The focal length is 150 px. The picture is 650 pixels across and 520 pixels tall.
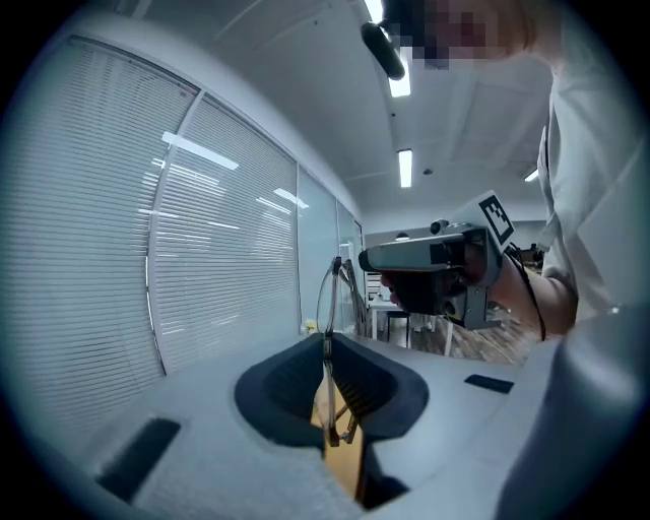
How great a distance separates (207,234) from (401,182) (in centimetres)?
325.5

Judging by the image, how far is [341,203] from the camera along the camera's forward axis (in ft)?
8.881

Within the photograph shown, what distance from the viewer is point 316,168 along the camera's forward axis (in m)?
1.903

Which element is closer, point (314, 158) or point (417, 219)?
point (314, 158)

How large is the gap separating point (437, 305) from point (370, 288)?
175.34 inches

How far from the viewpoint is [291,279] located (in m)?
1.331

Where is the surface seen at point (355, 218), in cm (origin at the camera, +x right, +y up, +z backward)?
(74.2, 95.3, -352.7)

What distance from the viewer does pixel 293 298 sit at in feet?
4.331

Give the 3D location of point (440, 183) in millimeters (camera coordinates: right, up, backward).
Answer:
(2980, 1956, -3168)

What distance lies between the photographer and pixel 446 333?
1.932m

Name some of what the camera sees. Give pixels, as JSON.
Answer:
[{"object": "glasses", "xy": [328, 296]}]

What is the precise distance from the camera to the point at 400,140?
229.3 cm

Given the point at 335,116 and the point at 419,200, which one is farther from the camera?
the point at 419,200

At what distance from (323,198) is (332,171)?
0.820 meters

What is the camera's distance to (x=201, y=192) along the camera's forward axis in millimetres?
661

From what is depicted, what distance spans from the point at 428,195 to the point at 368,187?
5.283 feet

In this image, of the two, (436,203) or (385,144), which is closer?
(385,144)

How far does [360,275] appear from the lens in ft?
11.733
